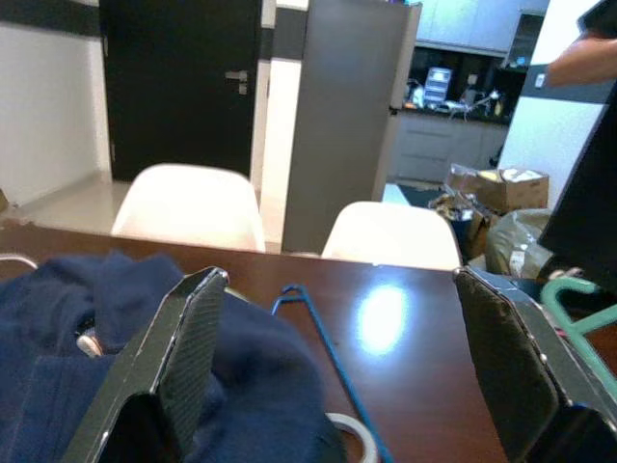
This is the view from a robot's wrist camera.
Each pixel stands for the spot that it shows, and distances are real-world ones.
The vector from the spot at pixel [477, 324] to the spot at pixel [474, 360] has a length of 0.9 centimetres.
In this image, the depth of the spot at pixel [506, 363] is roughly 8.2 centimetres.
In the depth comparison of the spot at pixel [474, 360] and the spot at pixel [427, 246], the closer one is the spot at pixel [474, 360].
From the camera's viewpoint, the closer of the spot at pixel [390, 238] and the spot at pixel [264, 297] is the spot at pixel [264, 297].
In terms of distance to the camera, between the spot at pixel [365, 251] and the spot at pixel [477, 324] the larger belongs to the spot at pixel [365, 251].
